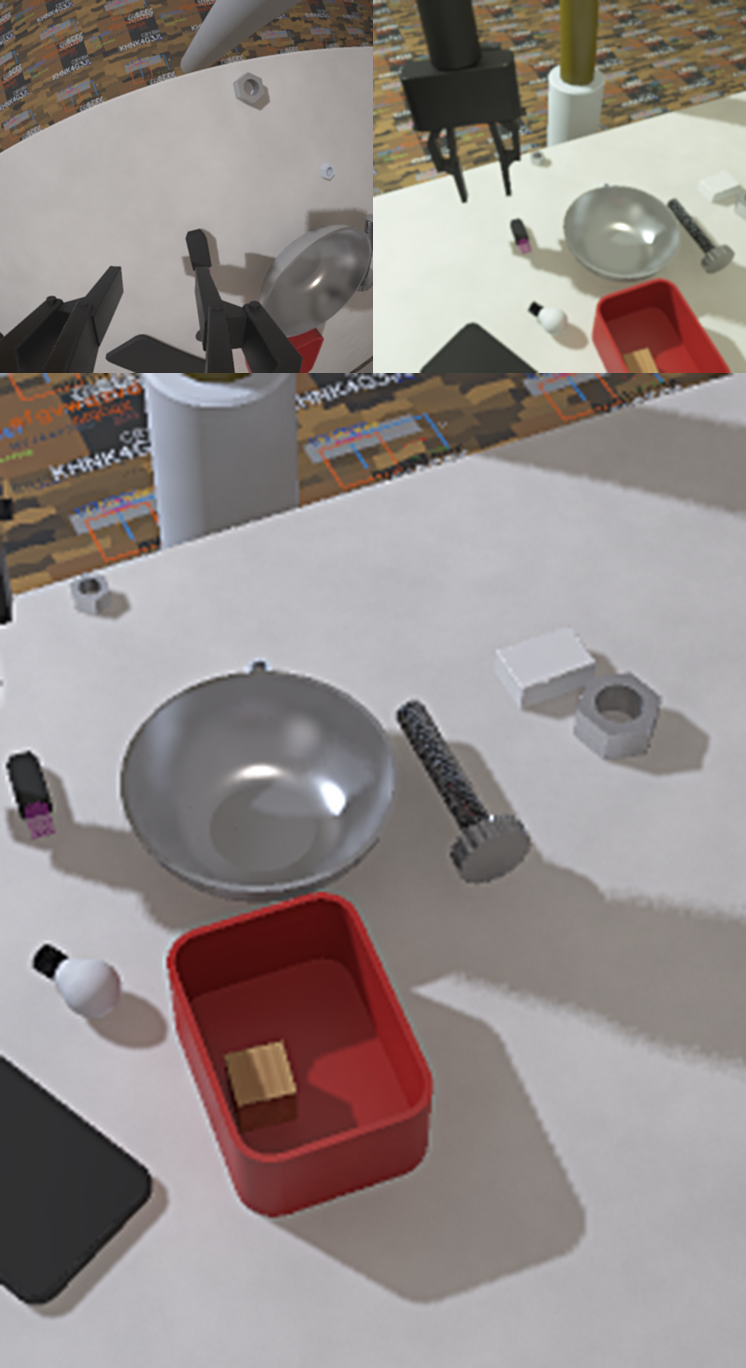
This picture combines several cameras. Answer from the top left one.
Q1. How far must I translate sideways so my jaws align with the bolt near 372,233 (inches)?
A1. Estimate: 8.7 in to the right.

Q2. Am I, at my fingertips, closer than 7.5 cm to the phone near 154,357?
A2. no

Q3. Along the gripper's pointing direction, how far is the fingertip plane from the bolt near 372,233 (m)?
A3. 0.058 m along the approach axis.

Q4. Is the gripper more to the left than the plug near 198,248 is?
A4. yes

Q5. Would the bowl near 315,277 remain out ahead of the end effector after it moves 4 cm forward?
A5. yes

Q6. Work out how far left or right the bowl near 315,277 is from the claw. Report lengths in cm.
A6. 16.8 cm to the right, more or less.

